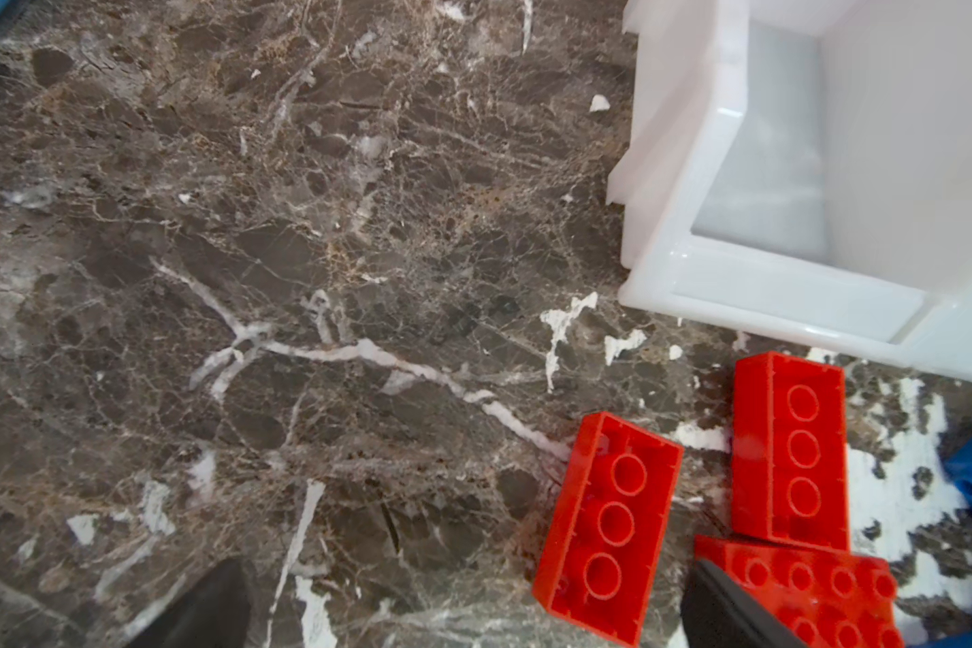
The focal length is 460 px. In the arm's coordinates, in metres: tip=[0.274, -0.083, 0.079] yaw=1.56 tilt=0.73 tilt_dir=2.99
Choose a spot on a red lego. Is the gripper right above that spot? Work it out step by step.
Red lego: at (593, 582)
Where the gripper would land: (432, 530)
Gap right in the picture: about 0.053 m
Gap up in the picture: about -0.013 m
Picture right, in the arm's axes = (cos(yaw), sin(yaw)) = (cos(1.56), sin(1.56)) = (0.011, 1.000)
Picture up, in the arm's axes = (-sin(yaw), cos(yaw)) = (-1.000, 0.011)
Move = gap right * picture right + gap up * picture up = 0.053 * (0.011, 1.000) + (-0.013) * (-1.000, 0.011) = (0.014, 0.053) m
New position = tip + move = (0.274, -0.083) + (0.014, 0.053) = (0.288, -0.030) m
Distance to move = sqrt(0.014^2 + 0.053^2) = 0.055 m
Lined up (within 0.02 m)? 0.055 >= 0.02, so no
